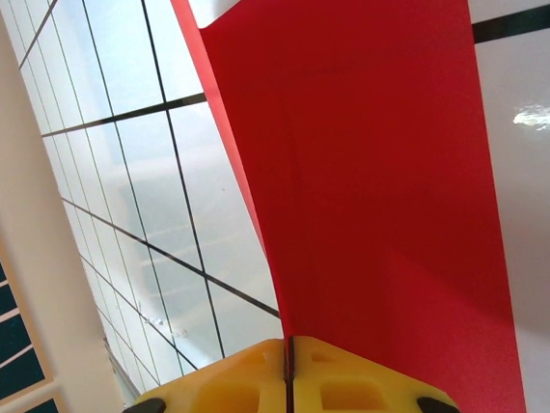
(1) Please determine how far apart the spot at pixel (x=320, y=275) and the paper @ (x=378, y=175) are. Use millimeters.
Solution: 48
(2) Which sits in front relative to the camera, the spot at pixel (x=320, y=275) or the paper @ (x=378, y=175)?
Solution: paper @ (x=378, y=175)
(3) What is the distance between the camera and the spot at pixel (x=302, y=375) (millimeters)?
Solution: 69
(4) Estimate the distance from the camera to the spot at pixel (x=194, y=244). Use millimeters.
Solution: 231
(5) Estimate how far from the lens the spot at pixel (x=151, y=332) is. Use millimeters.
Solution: 395
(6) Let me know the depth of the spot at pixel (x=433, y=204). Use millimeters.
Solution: 92
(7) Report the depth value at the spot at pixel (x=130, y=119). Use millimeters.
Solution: 255
